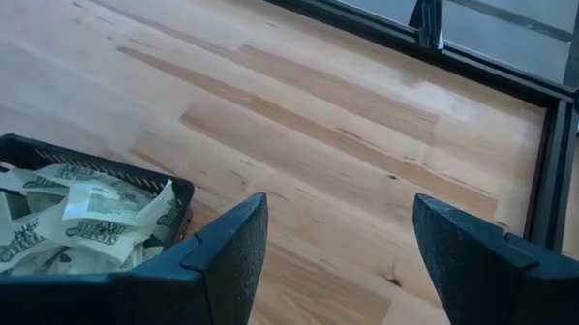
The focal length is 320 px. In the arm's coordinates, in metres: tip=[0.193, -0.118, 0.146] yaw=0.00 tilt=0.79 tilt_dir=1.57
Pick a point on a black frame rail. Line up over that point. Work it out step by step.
Black frame rail: pixel (566, 102)
Where the gripper would land: (330, 257)
Gap right in the image ≈ 0.238 m
Gap up in the image ≈ 0.146 m
Image right, in the arm's axes = (cos(yaw), sin(yaw)) = (cos(0.00), sin(0.00)) = (1.000, 0.000)
Image up, in the arm's axes = (-sin(yaw), cos(yaw)) = (0.000, 1.000)
Move = gap right × image right + gap up × image up = 0.238 × (1.000, 0.000) + 0.146 × (0.000, 1.000) = (0.238, 0.146) m
New position = tip + move = (0.193, -0.118) + (0.238, 0.146) = (0.431, 0.028) m
Distance to move = √(0.238² + 0.146²) = 0.279 m
Lined up to begin with (within 0.02 m)? 0.279 ≥ 0.02, so no
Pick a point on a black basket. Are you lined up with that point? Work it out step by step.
Black basket: pixel (26, 154)
Where the gripper would land: (330, 257)
Gap right in the image ≈ -0.233 m
Gap up in the image ≈ 0.069 m
Image right, in the arm's axes = (cos(yaw), sin(yaw)) = (cos(0.00), sin(0.00)) = (1.000, 0.000)
Image up, in the arm's axes = (-sin(yaw), cos(yaw)) = (0.000, 1.000)
Move = gap right × image right + gap up × image up = -0.233 × (1.000, 0.000) + 0.069 × (0.000, 1.000) = (-0.233, 0.069) m
New position = tip + move = (0.193, -0.118) + (-0.233, 0.069) = (-0.040, -0.049) m
Distance to move = √((-0.233)² + 0.069²) = 0.243 m
Lined up (within 0.02 m)? 0.243 ≥ 0.02, so no
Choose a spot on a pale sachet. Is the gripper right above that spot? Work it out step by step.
Pale sachet: pixel (110, 238)
Where the gripper would land: (330, 257)
Gap right in the image ≈ -0.148 m
Gap up in the image ≈ 0.005 m
Image right, in the arm's axes = (cos(yaw), sin(yaw)) = (cos(0.00), sin(0.00)) = (1.000, 0.000)
Image up, in the arm's axes = (-sin(yaw), cos(yaw)) = (0.000, 1.000)
Move = gap right × image right + gap up × image up = -0.148 × (1.000, 0.000) + 0.005 × (0.000, 1.000) = (-0.148, 0.005) m
New position = tip + move = (0.193, -0.118) + (-0.148, 0.005) = (0.045, -0.113) m
Distance to move = √((-0.148)² + 0.005²) = 0.148 m
Lined up (within 0.02 m)? 0.148 ≥ 0.02, so no
